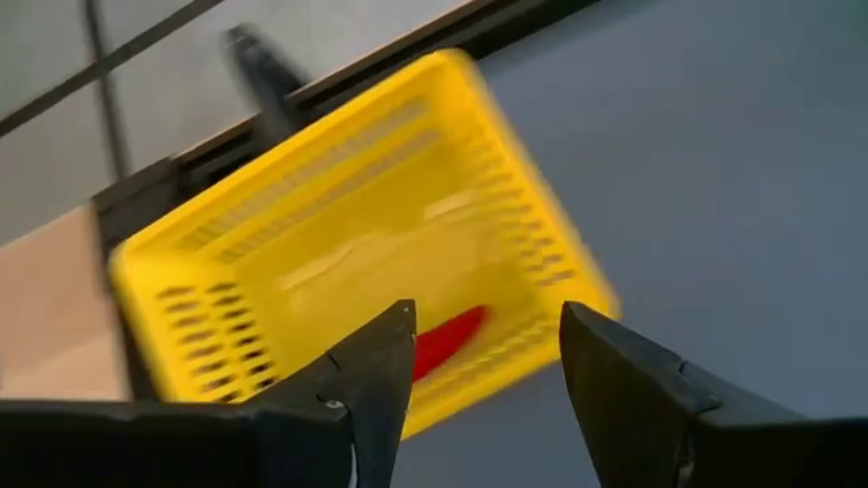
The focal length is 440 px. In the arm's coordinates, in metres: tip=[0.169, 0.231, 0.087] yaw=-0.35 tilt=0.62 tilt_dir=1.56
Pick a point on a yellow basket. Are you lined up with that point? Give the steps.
Yellow basket: pixel (351, 232)
Going straight down, the gripper lands at: (507, 336)
Error right in the picture ~ -0.073 m
Error up in the picture ~ 0.051 m
Picture right, in the arm's axes = (cos(yaw), sin(yaw)) = (cos(-0.35), sin(-0.35)) = (0.939, -0.343)
Picture up, in the arm's axes = (-sin(yaw), cos(yaw)) = (0.343, 0.939)
Move = error right * picture right + error up * picture up = -0.073 * (0.939, -0.343) + 0.051 * (0.343, 0.939) = (-0.051, 0.073) m
Target = tip + move = (0.169, 0.231) + (-0.051, 0.073) = (0.118, 0.304) m
Distance to move = sqrt((-0.051)**2 + 0.073**2) = 0.089 m
Lined up (within 0.02 m)? 0.089 >= 0.02, so no
